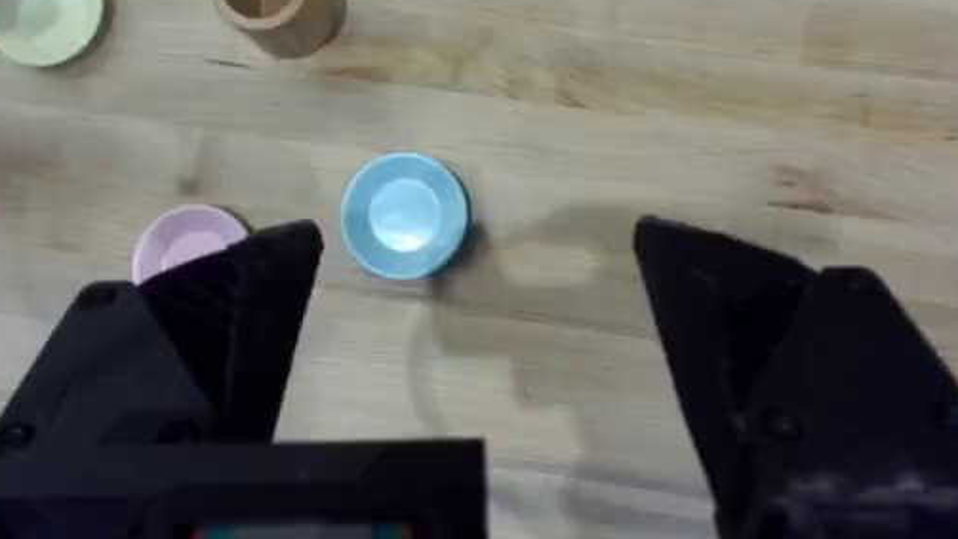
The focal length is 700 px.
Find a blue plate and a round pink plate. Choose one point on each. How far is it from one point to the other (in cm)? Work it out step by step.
Blue plate: at (406, 212), depth ≈ 43.2 cm
Round pink plate: at (193, 231), depth ≈ 43.8 cm
Difference in the image plane ≈ 13.5 cm
Depth difference = 43.8 − 43.2 = 0.6 cm
Total distance = √(difference in the image plane² + depth difference²) = √(13.5² + 0.6²) = 13.5 cm
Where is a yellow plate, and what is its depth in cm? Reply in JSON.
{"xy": [46, 8], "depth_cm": 46.1}
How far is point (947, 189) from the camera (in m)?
0.42
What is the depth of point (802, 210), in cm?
42.4
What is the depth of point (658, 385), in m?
0.42
